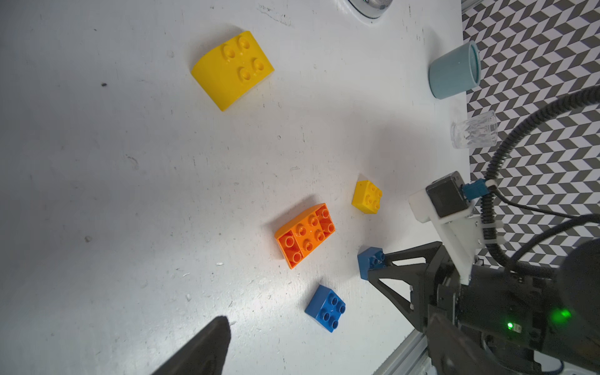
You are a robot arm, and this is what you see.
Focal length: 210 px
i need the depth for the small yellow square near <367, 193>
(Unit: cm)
The depth is 26.9 cm.

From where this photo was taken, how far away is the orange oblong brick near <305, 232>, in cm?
It's roughly 20.5 cm from the lens.

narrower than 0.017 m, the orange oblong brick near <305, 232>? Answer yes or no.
No.

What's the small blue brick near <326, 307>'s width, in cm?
I'd estimate 3.7 cm.

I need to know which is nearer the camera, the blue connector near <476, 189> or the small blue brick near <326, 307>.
The closer one is the blue connector.

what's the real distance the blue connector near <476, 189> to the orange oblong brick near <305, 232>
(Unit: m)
They're about 0.154 m apart.

